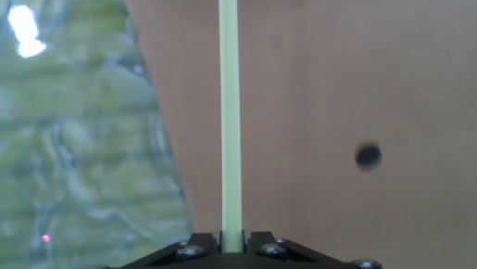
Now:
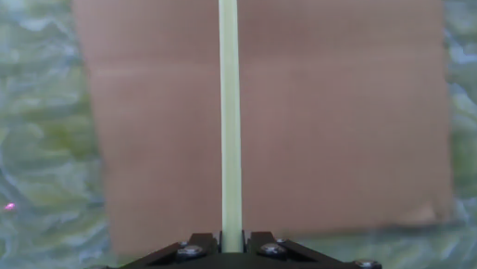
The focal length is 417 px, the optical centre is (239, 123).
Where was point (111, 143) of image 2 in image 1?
out of view
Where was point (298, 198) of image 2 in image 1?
out of view
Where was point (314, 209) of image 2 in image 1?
out of view
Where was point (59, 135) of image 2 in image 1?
out of view
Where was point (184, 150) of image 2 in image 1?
out of view
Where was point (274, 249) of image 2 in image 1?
on the gripper
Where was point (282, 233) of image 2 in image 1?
out of view
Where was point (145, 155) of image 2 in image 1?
out of view
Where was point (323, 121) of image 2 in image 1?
out of view
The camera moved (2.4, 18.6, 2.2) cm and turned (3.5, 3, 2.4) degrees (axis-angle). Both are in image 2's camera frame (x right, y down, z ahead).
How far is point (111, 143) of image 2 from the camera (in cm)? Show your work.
Same point in image 1: out of view, so can't triangulate
Depth ≈ 34.8 cm
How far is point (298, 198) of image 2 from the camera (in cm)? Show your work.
Same point in image 1: out of view, so can't triangulate
Depth ≈ 36.2 cm
